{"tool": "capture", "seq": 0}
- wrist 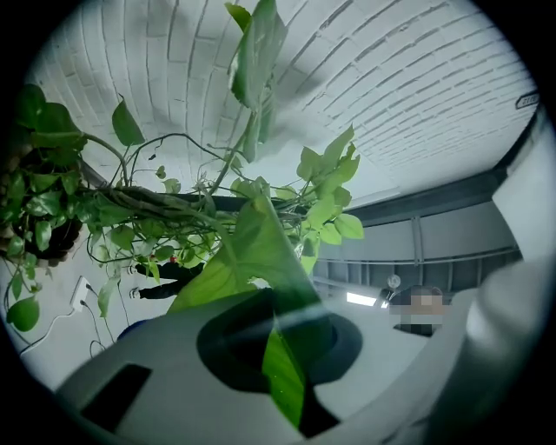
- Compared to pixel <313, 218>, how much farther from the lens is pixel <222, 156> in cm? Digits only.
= 19.9
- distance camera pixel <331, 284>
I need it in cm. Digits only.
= 269.0
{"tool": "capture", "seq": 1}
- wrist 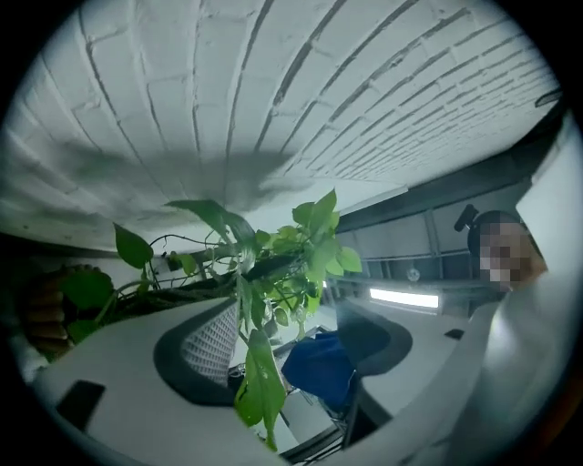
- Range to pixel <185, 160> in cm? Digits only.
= 24.8
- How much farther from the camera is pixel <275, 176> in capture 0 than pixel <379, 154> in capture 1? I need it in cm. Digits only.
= 43.6
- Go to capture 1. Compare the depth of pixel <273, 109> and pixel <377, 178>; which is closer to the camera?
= pixel <273, 109>
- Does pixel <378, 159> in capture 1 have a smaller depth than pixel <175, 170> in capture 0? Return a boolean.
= true
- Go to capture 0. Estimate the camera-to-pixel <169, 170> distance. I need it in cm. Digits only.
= 65.9
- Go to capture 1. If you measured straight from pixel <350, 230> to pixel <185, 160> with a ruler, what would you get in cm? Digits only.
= 263.0
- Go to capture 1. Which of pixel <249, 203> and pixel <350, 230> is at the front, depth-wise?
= pixel <249, 203>
